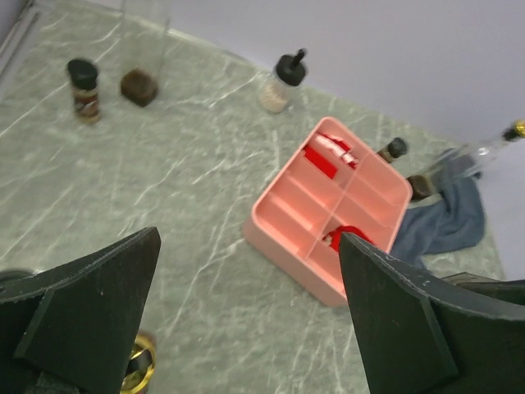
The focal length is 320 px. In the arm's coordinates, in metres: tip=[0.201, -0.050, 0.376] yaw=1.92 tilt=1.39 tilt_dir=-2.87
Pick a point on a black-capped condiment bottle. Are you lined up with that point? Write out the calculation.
Black-capped condiment bottle: at (83, 71)
Where the gripper would land, going straight down: (150, 323)
Offset right in the picture ≈ -0.158 m
Offset up in the picture ≈ 0.310 m
Picture right, in the arm's axes = (cos(yaw), sin(yaw)) = (cos(1.92), sin(1.92)) = (-0.342, 0.940)
Picture up, in the arm's axes = (-sin(yaw), cos(yaw)) = (-0.940, -0.342)
Move = offset right × picture right + offset up × picture up = -0.158 × (-0.342, 0.940) + 0.310 × (-0.940, -0.342) = (-0.237, -0.255) m
New position = tip + move = (0.201, -0.050) + (-0.237, -0.255) = (-0.036, -0.305) m
Distance to move = √((-0.237)² + (-0.255)²) = 0.348 m
Lined up (within 0.02 m)? 0.348 ≥ 0.02, so no
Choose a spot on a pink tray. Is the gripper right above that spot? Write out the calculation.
Pink tray: at (303, 205)
Where the gripper would land, going straight down: (150, 323)
Offset right in the picture ≈ 0.229 m
Offset up in the picture ≈ 0.212 m
Picture right, in the arm's axes = (cos(yaw), sin(yaw)) = (cos(1.92), sin(1.92)) = (-0.342, 0.940)
Picture up, in the arm's axes = (-sin(yaw), cos(yaw)) = (-0.940, -0.342)
Move = offset right × picture right + offset up × picture up = 0.229 × (-0.342, 0.940) + 0.212 × (-0.940, -0.342) = (-0.278, 0.143) m
New position = tip + move = (0.201, -0.050) + (-0.278, 0.143) = (-0.077, 0.093) m
Distance to move = √((-0.278)² + 0.143²) = 0.313 m
Lined up (within 0.02 m)? 0.313 ≥ 0.02, so no
